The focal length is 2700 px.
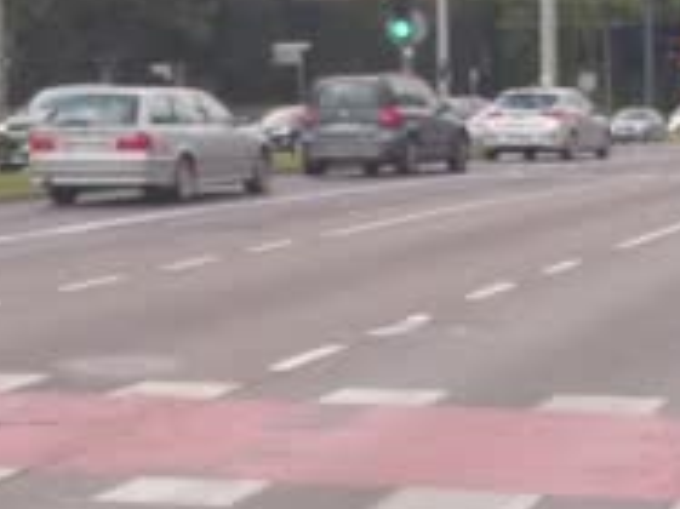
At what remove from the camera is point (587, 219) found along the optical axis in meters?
29.4

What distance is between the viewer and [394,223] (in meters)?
28.9

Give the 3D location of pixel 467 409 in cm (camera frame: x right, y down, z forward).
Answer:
(62, 75, 1306)

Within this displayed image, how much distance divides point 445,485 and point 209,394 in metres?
3.21

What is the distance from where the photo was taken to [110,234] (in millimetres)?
27622

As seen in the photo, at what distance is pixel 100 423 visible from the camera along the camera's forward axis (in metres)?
12.5

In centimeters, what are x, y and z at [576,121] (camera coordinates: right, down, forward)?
(469, -263, 5384)

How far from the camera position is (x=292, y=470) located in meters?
11.1

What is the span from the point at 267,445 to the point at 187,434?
511mm

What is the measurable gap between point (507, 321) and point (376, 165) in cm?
2672

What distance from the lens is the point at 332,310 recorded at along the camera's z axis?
60.6 ft

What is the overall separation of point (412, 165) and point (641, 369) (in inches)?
1175

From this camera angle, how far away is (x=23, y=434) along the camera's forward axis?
12116 millimetres

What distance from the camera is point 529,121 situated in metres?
53.6

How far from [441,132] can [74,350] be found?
29738 mm

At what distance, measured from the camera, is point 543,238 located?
26151 millimetres

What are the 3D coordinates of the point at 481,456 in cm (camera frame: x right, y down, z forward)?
(60, 86, 1147)

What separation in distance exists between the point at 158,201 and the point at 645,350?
19879 millimetres
